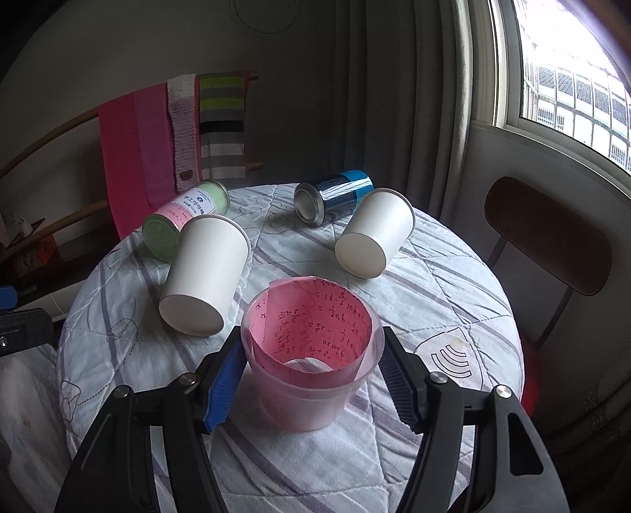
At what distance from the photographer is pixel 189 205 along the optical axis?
259 mm

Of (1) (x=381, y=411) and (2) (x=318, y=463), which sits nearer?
(2) (x=318, y=463)

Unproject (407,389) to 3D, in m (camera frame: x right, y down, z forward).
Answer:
(0.033, 0.040, 0.071)

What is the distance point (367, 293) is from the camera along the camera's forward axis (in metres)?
0.215

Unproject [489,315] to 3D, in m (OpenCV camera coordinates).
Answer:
(0.174, 0.044, 0.188)

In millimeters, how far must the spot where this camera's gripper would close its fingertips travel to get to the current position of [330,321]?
14

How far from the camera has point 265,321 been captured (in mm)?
121

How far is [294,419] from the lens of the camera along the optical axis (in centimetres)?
10.4

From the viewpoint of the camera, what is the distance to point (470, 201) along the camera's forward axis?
2.242 ft

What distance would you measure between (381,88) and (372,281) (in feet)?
3.156

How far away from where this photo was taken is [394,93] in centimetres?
73.5

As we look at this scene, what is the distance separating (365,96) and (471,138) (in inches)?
20.66

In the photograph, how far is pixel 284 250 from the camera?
0.899 feet

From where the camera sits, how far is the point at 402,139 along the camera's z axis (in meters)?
0.760

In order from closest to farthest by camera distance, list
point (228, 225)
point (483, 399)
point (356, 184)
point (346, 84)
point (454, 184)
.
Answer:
point (483, 399) < point (228, 225) < point (356, 184) < point (454, 184) < point (346, 84)

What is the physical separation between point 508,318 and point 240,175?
1087mm

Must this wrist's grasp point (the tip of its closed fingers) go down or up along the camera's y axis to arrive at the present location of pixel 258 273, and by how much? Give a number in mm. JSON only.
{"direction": "up", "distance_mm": 33}

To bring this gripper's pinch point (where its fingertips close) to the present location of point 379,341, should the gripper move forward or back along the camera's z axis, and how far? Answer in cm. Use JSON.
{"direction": "back", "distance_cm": 2.8}

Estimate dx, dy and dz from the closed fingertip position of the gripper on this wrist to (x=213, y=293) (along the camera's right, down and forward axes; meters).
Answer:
(-0.068, -0.021, 0.029)

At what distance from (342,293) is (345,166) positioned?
3.732 ft

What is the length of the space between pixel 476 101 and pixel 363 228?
2.542 feet

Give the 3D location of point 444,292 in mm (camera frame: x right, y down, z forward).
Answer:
(133, 22, 216)

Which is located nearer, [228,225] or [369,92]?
[228,225]

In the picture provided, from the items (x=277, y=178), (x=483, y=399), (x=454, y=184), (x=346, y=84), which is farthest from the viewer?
(x=277, y=178)

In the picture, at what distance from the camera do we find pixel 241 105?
0.858 metres

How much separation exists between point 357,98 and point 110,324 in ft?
3.847

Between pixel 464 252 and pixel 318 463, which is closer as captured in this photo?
pixel 318 463
